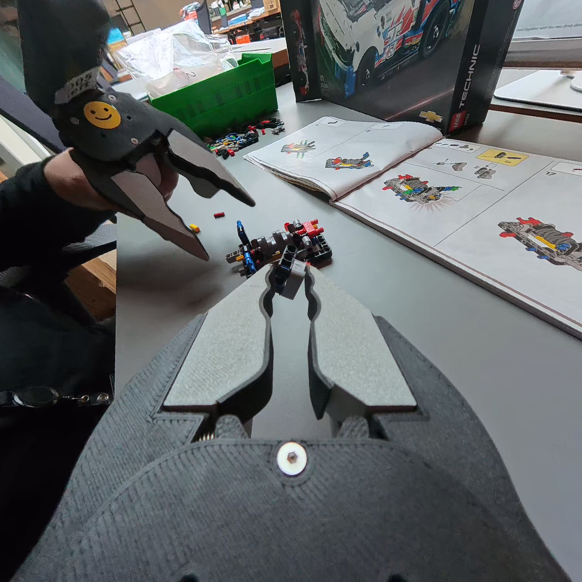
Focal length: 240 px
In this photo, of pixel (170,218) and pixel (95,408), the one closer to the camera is pixel (170,218).
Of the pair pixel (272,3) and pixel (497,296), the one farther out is pixel (272,3).
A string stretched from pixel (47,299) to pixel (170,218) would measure 37 cm.
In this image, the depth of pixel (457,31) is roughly 27 cm.
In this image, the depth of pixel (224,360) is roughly 8 cm.
